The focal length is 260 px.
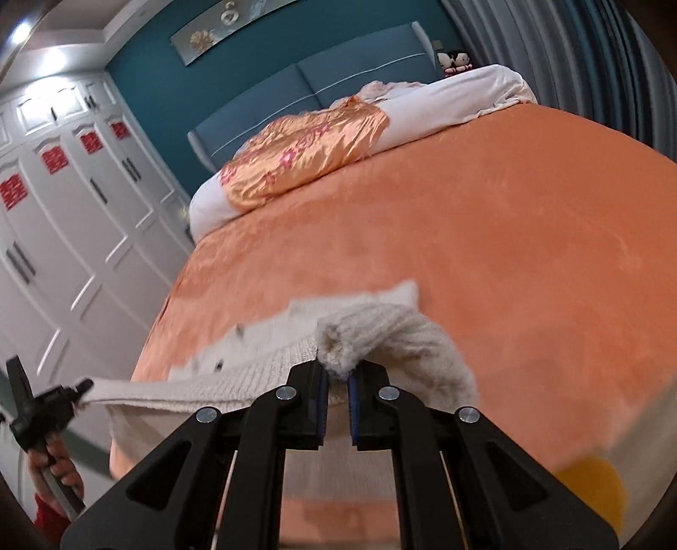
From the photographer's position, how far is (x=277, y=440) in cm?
6.0

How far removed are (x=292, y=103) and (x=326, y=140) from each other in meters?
0.958

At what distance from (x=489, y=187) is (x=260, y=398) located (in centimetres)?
55.1

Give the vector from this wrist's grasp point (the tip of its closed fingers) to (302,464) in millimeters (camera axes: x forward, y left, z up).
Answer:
(121, 45, -187)

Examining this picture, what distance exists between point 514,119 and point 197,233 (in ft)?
4.762

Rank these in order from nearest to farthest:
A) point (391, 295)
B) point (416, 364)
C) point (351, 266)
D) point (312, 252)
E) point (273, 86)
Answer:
1. point (416, 364)
2. point (391, 295)
3. point (351, 266)
4. point (312, 252)
5. point (273, 86)

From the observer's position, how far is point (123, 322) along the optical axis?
1058 mm

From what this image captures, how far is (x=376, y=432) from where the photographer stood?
68 millimetres

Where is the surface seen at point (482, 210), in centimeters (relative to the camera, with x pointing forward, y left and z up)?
(41.6, -26.2, 12.1)

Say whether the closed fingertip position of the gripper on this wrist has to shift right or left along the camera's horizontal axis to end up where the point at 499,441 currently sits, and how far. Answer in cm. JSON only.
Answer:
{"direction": "right", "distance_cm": 4.5}

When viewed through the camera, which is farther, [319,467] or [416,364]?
[319,467]

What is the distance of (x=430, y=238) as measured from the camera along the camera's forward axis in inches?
16.86

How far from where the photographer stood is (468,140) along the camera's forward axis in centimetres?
64.7

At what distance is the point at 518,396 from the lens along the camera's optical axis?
19.8 centimetres

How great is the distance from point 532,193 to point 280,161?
0.862 m

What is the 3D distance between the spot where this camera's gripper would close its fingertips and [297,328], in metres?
0.301

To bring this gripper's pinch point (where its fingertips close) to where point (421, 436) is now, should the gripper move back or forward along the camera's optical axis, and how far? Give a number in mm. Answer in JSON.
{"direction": "back", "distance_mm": 69}

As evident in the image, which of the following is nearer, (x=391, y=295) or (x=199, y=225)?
(x=391, y=295)

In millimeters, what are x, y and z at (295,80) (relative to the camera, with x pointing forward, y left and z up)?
(1396, 293, 1342)

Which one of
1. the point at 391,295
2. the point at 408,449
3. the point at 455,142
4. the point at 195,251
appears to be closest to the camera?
the point at 408,449

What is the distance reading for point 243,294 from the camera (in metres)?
0.592

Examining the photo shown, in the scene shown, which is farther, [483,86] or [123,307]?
[123,307]

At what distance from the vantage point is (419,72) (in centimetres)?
131.4

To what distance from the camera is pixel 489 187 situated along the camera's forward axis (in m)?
0.450

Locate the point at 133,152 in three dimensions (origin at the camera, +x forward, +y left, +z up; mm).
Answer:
(1413, 1641, 988)

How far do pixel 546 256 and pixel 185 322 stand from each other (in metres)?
0.828

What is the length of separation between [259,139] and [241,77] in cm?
72.8
